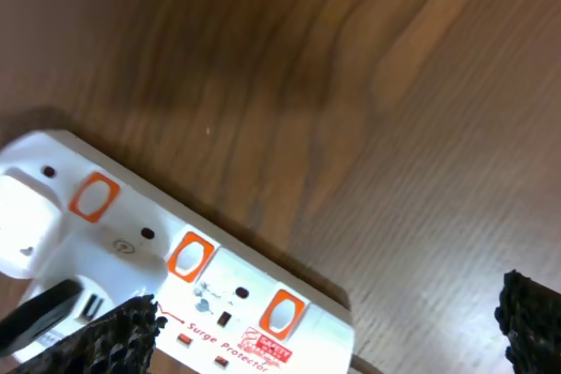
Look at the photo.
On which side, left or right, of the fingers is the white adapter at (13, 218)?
left
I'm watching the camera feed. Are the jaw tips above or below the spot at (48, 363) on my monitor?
above
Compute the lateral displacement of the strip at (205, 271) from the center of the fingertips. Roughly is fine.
2 inches left
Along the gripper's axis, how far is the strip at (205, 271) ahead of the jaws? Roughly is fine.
3 inches
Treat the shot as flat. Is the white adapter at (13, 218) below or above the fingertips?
above
